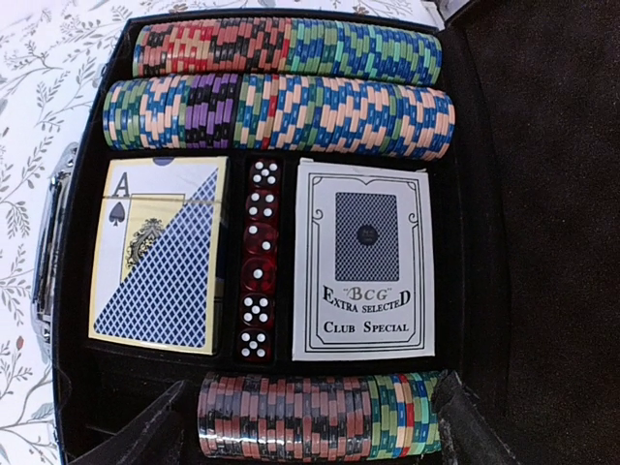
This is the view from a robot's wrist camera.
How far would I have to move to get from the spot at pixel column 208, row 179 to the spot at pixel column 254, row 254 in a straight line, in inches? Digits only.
1.6
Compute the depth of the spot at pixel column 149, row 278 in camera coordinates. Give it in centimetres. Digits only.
13.4
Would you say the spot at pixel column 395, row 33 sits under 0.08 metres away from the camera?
no
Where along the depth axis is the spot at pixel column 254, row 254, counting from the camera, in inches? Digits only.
5.8
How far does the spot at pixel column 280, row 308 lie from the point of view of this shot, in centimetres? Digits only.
14.5
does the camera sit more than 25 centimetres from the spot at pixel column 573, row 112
no
